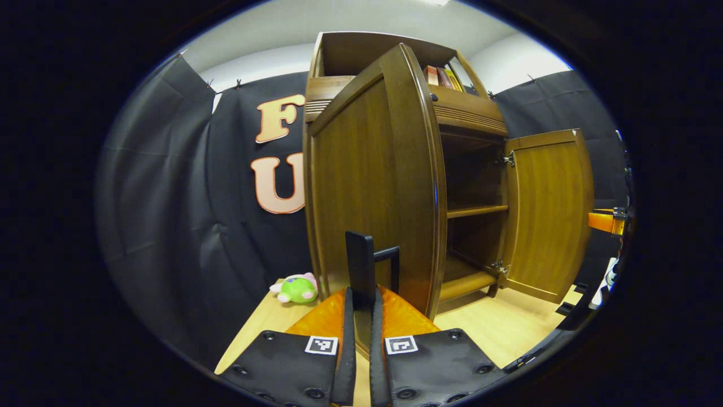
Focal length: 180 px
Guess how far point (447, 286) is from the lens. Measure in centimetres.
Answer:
About 47.6 cm.
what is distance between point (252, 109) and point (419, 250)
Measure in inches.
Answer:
My estimate is 45.3 in.
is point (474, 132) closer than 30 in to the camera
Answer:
Yes
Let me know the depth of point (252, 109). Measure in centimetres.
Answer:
Point (252, 109) sits about 77.0 cm away.
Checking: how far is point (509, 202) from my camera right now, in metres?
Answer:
0.407 m, roughly.
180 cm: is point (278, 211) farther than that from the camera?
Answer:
No
